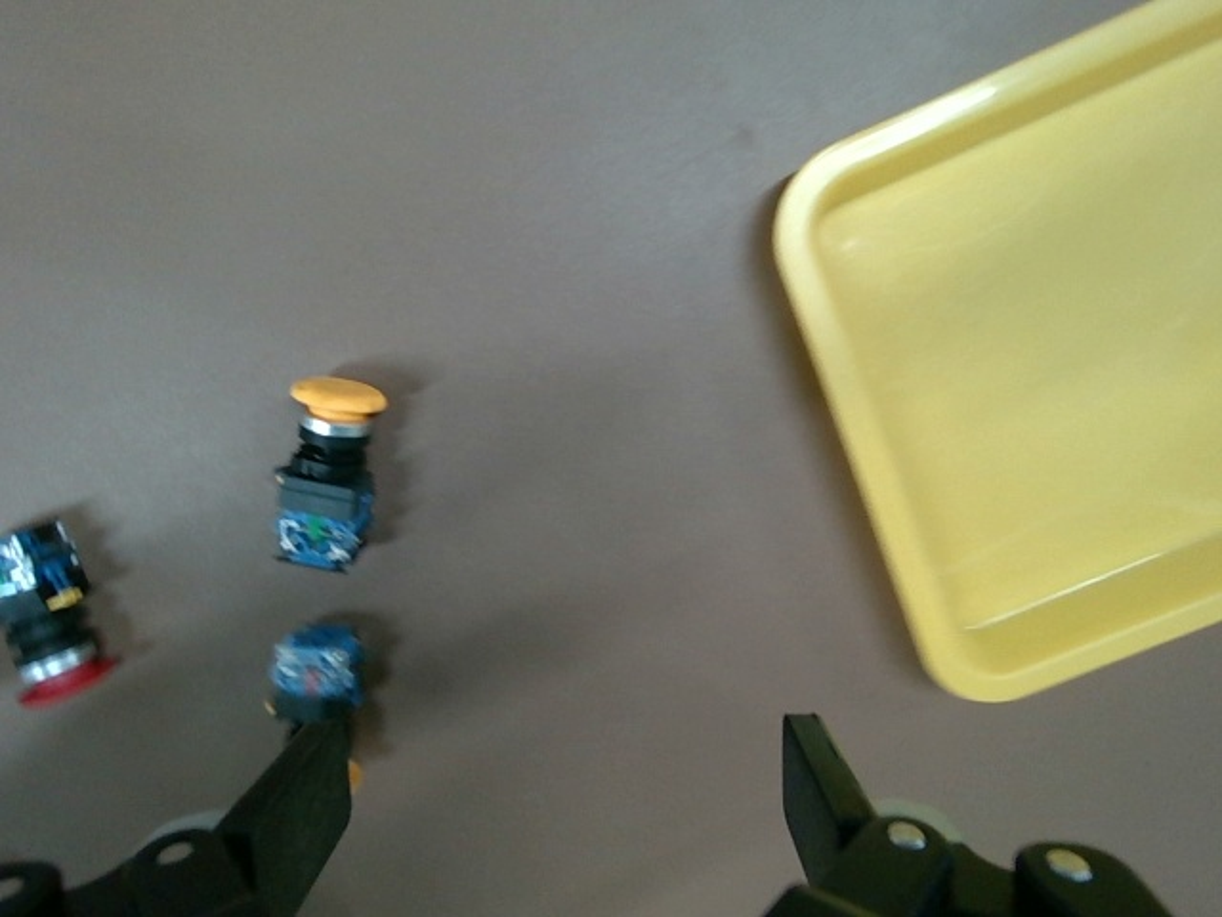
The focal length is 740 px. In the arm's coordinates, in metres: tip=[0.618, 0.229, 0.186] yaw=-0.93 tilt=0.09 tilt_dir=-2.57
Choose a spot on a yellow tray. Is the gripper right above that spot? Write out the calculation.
Yellow tray: at (999, 258)
Going straight down, the gripper lands at: (590, 505)
Error right in the picture: about 0.183 m
Error up in the picture: about 0.112 m
Picture right, in the arm's axes = (cos(yaw), sin(yaw)) = (cos(-0.93), sin(-0.93)) = (0.598, -0.802)
Picture up, in the arm's axes = (-sin(yaw), cos(yaw)) = (0.802, 0.598)
Move = error right * picture right + error up * picture up = 0.183 * (0.598, -0.802) + 0.112 * (0.802, 0.598) = (0.199, -0.080) m
New position = tip + move = (0.618, 0.229) + (0.199, -0.080) = (0.817, 0.149) m
Distance to move = sqrt(0.199^2 + (-0.080)^2) = 0.214 m
Lined up (within 0.02 m)? 0.214 >= 0.02, so no
